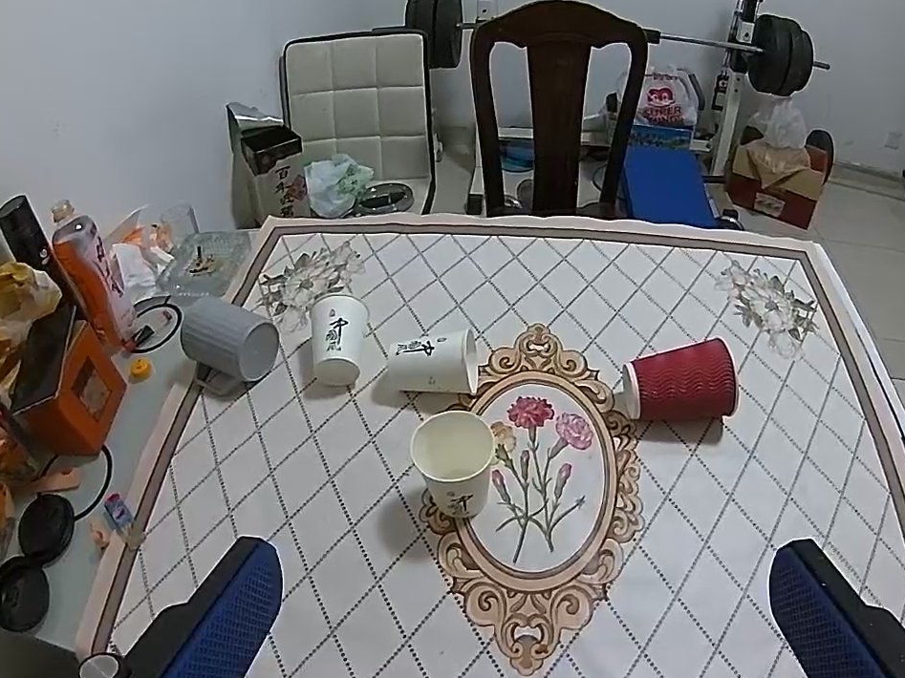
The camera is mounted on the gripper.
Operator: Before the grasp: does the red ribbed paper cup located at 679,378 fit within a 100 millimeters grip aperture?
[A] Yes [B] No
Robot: [A] Yes
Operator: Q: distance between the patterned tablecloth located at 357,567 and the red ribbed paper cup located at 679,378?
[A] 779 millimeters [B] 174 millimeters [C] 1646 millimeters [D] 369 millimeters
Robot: [D] 369 millimeters
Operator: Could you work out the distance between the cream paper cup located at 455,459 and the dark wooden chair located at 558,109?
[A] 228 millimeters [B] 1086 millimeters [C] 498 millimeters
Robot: [B] 1086 millimeters
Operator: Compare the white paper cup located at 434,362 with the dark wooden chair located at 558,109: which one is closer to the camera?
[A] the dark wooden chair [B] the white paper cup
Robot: [B] the white paper cup
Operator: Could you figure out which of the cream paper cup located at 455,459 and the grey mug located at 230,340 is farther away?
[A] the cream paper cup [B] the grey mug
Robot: [B] the grey mug
